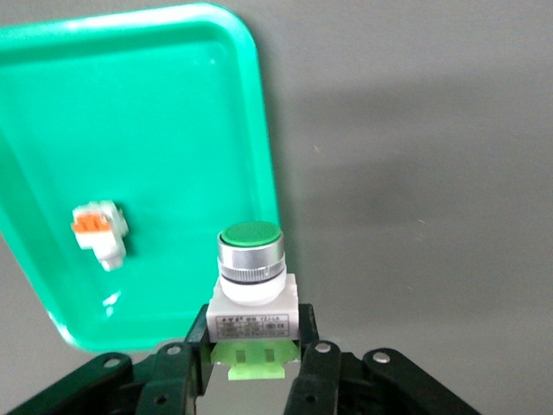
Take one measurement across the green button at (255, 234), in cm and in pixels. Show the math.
Actual size ~ 2.5 cm
Edges: (221, 234), (280, 234)
Apparent size = 280 - 221 = 59 px
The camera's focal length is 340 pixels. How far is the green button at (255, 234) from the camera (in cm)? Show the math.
Depth = focal length * actual size / apparent size = 340 * 2.5 / 59 = 14.4 cm
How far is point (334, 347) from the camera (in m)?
0.117
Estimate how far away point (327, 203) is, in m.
0.329
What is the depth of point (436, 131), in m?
0.295
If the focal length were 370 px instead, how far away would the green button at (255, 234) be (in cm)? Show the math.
Depth = focal length * actual size / apparent size = 370 * 2.5 / 59 = 15.7 cm
